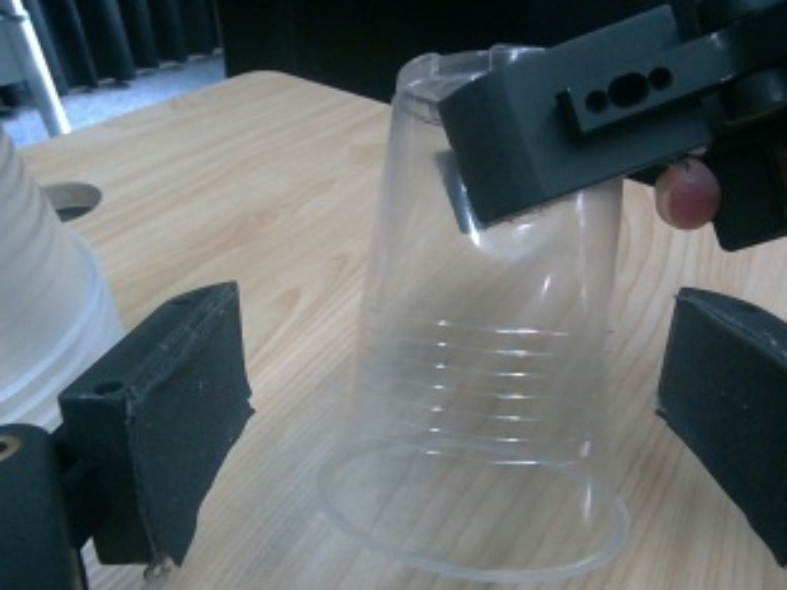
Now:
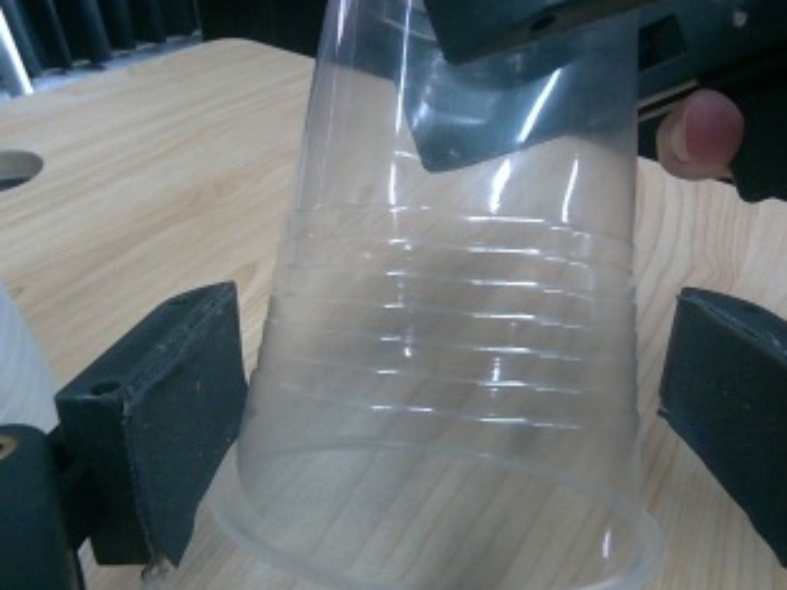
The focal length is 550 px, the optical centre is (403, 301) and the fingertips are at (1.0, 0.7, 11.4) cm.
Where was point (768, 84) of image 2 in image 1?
[745, 158]
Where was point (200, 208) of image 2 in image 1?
[245, 236]
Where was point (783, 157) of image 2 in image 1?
[756, 213]
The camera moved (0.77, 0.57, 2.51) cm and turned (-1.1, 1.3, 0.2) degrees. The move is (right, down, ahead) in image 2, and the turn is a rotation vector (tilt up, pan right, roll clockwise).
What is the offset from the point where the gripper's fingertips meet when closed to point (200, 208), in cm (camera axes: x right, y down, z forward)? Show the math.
Match in image 1: (245, 236)
Lens distortion: small
Without the rotation = (245, 236) rotated by (1.1, -1.3, -0.2) degrees = (231, 225)
Shift in x = 231 − 200 = 31 px
Pixels from centre = 231 − 403 = -172 px
Depth = (focal length × move right − pixels from centre × move ahead) / shift = (550 × 0.77 − (-172) × 2.51) / 31 = (423.5 − (-431.72)) / 31 = 855.22 / 31 = 27.6 cm
Right of the camera = (x − centre x) × depth / focal length = (200 − 403) × 27.6 / 550 = -10.2 cm
Down from the camera = (y − centre y) × depth / focal length = (208 − 301) × 27.6 / 550 = -4.7 cm
Offset = (right, down, depth) − fingertips = (-10.2, -4.7, 27.6) − (1.0, 0.7, 11.4) = (-11.2, -5.4, 16.2) cm
Between the fingers? no
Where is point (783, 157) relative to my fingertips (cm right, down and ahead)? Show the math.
Match in image 1: (756, 213)
Lens distortion: small
Without the rotation = (756, 213) rotated by (1.1, -1.3, -0.2) degrees = (739, 202)
Shift in y = 202 − 157 = 45 px
Pixels from centre = 202 − 301 = -99 px
Depth = (focal length × move down − pixels from centre × move ahead) / shift = (550 × 0.57 − (-99) × 2.51) / 45 = (313.5 − (-248.49)) / 45 = 561.99 / 45 = 12.5 cm
Right of the camera = (x − centre x) × depth / focal length = (783 − 403) × 12.5 / 550 = 8.6 cm
Down from the camera = (y − centre y) × depth / focal length = (157 − 301) × 12.5 / 550 = -3.3 cm
Offset = (right, down, depth) − fingertips = (8.6, -3.3, 12.5) − (1.0, 0.7, 11.4) = (7.6, -4.0, 1.1) cm
Between the fingers? no
